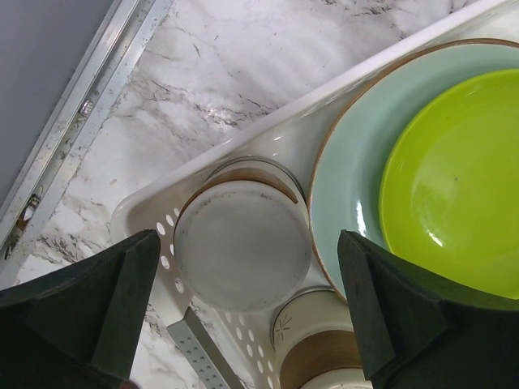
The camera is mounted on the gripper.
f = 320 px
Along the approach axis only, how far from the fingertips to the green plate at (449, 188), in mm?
Approx. 57 millimeters.
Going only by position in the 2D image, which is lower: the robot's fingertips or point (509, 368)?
Point (509, 368).
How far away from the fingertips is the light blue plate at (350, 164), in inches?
Approx. 3.6 inches.
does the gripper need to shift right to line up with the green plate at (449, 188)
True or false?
True.
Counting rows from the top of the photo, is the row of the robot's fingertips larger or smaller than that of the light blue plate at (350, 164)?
Larger.
